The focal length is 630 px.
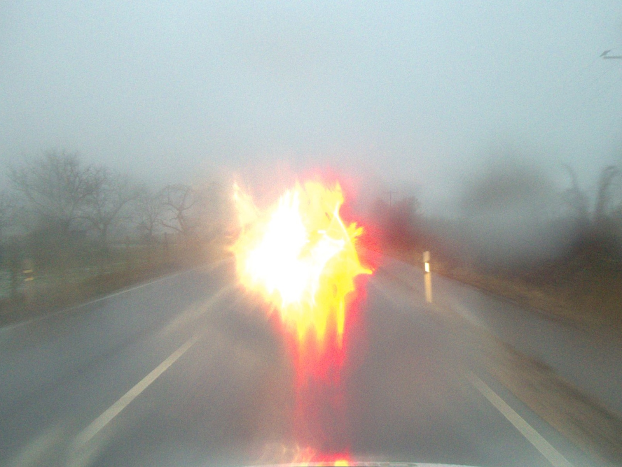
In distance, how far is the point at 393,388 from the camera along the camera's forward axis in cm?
612

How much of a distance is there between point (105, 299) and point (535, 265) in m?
12.4

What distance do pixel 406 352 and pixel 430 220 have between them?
3652 cm

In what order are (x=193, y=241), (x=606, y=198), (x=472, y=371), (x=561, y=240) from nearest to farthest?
(x=472, y=371)
(x=606, y=198)
(x=561, y=240)
(x=193, y=241)

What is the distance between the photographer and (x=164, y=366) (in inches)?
273

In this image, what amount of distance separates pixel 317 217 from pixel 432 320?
9887 mm

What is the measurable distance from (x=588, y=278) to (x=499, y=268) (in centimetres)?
768

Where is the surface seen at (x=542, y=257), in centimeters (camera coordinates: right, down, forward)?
(665, 65, 1782)

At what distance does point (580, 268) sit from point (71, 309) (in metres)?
12.2

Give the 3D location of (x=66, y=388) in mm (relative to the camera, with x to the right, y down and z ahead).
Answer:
(-2427, 1464, 6334)

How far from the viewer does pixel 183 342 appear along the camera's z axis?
325 inches

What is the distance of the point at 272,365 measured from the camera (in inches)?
278

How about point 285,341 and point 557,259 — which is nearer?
point 285,341

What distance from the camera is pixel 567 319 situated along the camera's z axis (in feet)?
41.4

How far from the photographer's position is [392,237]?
56610 millimetres

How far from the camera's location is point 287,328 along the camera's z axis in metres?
9.72

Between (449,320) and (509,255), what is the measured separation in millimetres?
10732

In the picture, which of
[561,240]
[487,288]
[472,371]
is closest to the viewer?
[472,371]

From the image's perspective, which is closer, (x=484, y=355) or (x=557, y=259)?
(x=484, y=355)

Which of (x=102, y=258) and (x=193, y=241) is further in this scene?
(x=193, y=241)

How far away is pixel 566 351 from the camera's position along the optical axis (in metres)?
8.87

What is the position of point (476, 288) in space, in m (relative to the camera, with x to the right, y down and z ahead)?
(5.31, 1.67, 19.99)

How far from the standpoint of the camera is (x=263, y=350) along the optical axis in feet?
26.2
